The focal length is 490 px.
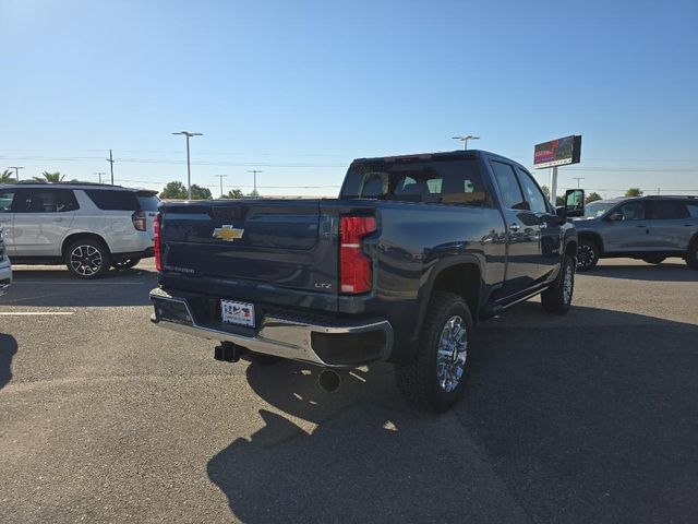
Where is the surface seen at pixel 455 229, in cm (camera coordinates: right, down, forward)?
(78, -24, 362)

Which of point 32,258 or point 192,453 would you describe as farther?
point 32,258

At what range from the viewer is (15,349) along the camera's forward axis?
16.4 ft

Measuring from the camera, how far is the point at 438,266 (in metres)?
3.38

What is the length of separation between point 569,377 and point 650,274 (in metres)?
8.73

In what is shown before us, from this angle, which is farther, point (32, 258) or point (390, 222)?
point (32, 258)

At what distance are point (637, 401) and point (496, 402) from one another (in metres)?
1.11

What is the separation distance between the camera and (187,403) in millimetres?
3779

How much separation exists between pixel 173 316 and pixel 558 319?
16.8 feet

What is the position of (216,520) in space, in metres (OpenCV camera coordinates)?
(-0.65, 1.27, 2.43)

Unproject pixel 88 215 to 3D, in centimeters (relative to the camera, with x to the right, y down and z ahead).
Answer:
(-488, -87, 928)

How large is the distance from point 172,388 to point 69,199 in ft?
22.8

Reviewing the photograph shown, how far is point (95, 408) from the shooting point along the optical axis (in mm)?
3672

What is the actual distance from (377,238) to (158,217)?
1952 mm

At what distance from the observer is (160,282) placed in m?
3.89

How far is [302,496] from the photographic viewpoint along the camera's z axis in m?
2.62

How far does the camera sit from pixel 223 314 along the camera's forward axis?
3377 mm

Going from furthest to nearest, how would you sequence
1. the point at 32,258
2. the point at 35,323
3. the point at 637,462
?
the point at 32,258
the point at 35,323
the point at 637,462

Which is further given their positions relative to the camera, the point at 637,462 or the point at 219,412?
the point at 219,412

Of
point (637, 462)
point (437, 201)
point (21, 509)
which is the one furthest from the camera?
point (437, 201)

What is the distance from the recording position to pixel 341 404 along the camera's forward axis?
3.79 meters

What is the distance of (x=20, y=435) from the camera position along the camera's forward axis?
3.27 metres

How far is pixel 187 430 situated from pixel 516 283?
3375 mm
